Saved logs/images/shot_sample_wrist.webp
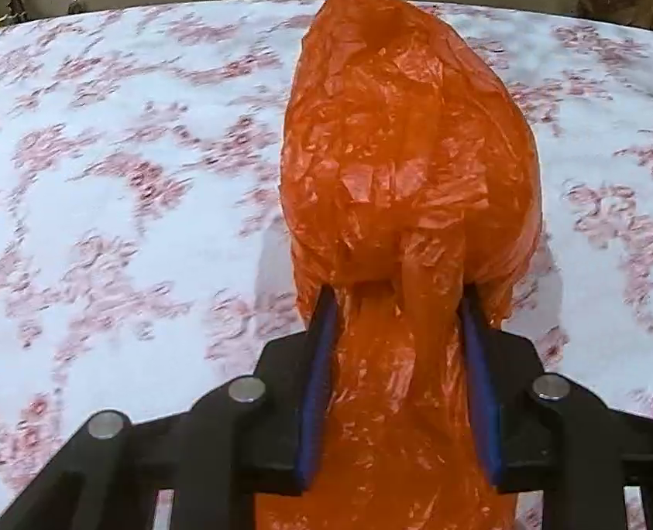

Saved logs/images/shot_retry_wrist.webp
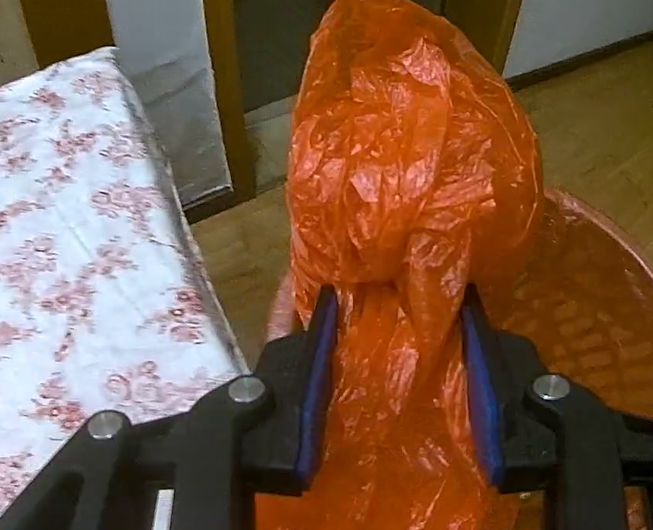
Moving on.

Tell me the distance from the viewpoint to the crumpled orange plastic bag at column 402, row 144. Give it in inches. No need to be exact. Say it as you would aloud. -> Four inches.
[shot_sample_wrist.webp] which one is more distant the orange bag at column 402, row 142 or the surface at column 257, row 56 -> The surface at column 257, row 56.
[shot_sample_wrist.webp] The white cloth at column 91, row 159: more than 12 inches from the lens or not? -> No.
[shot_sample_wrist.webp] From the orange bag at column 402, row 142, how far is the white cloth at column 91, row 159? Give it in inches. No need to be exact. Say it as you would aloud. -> Eight inches.
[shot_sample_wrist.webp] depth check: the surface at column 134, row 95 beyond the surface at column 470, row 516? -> Yes.
